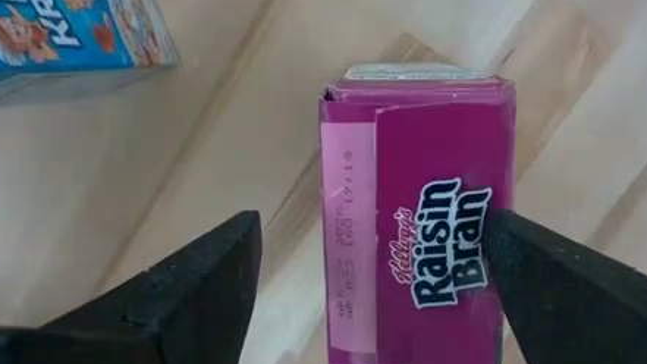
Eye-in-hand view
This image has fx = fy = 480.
<question>Please report the distance between the fingertips and the upright pink Raisin Bran box at (x=424, y=225).
A) 2.6 cm
B) 1.3 cm</question>
<answer>B</answer>
